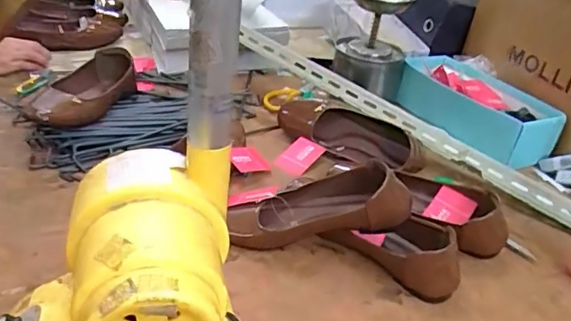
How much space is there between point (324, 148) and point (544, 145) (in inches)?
14.86

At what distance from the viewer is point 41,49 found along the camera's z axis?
38.00 inches

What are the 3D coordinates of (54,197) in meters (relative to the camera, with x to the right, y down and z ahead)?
(-0.315, 0.050, 0.686)

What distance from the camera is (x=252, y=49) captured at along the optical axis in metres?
1.002

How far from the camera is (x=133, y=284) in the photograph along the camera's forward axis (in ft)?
1.044

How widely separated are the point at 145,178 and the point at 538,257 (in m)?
0.535

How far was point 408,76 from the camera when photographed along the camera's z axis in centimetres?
97.9

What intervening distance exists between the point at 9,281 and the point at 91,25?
69.5 centimetres

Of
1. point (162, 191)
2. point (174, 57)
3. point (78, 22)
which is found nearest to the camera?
point (162, 191)

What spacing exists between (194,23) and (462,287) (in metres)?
0.458

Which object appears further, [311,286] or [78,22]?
[78,22]

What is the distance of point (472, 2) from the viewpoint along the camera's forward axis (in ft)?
3.346

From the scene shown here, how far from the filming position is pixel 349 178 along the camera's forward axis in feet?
2.101

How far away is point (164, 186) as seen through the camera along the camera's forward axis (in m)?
0.383

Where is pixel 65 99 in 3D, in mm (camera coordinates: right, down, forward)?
(-342, -94, 780)

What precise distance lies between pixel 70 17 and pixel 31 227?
0.658 metres

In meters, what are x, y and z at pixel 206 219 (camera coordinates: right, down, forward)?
(-0.063, 0.047, 0.402)

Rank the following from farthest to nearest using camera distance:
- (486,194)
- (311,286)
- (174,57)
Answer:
1. (174,57)
2. (486,194)
3. (311,286)

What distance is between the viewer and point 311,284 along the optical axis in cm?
59.2

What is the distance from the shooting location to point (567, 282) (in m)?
0.645

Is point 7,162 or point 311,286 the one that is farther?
point 7,162

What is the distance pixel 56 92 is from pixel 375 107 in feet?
1.702
